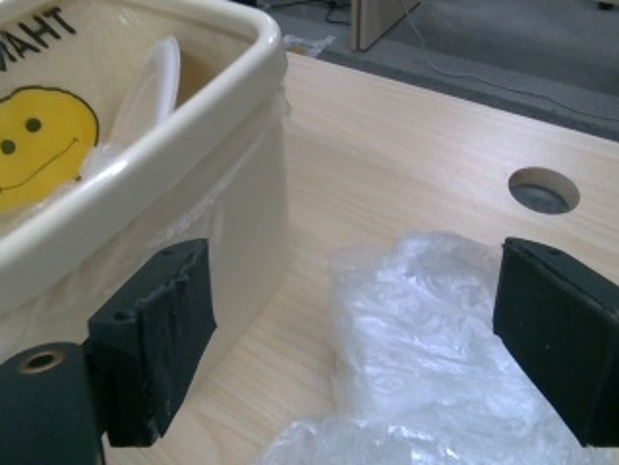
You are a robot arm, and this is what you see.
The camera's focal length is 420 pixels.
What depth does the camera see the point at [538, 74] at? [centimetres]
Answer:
156.2 cm
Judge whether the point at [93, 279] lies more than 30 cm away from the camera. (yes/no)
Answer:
no
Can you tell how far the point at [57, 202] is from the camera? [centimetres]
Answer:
11.6 cm
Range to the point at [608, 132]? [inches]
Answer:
52.4 in
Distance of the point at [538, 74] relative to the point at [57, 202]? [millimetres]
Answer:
1816 mm
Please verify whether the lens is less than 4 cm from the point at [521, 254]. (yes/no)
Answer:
no
